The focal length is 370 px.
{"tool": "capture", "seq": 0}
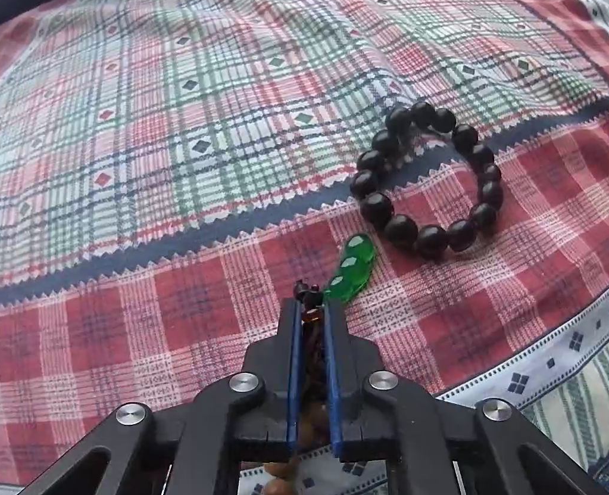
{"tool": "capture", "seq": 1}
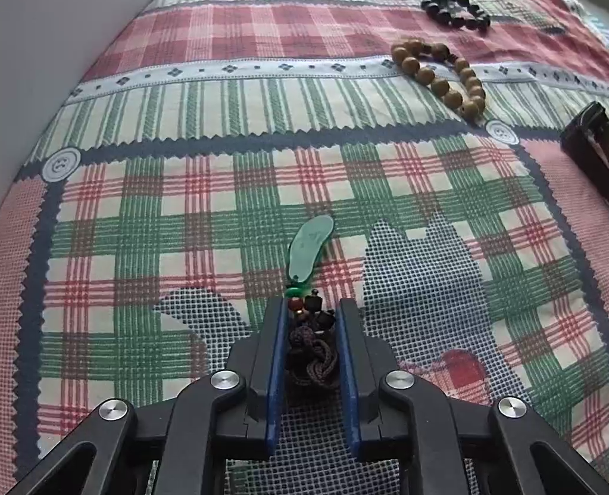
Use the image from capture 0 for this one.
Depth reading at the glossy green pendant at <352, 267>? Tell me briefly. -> 137 millimetres, roughly.
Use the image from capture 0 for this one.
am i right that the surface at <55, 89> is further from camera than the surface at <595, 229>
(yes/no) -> Yes
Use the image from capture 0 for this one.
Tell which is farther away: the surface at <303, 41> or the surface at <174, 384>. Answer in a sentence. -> My answer is the surface at <303, 41>.
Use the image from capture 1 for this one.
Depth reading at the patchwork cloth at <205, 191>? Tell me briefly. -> Roughly 150 millimetres from the viewpoint.
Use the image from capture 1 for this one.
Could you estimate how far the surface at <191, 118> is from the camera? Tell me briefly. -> 170 millimetres or so.
